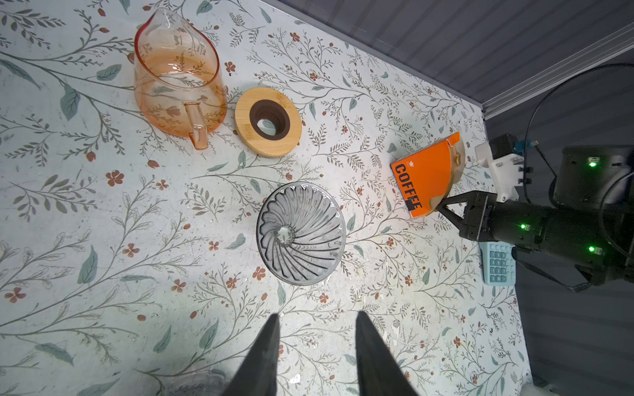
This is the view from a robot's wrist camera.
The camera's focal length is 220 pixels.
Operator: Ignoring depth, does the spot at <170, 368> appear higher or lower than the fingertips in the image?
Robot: lower
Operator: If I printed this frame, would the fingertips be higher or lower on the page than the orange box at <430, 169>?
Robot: lower
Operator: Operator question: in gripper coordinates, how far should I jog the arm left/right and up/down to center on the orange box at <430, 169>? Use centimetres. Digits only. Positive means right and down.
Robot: [20.3, 4.6]
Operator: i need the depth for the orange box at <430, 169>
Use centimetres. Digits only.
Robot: 39.0
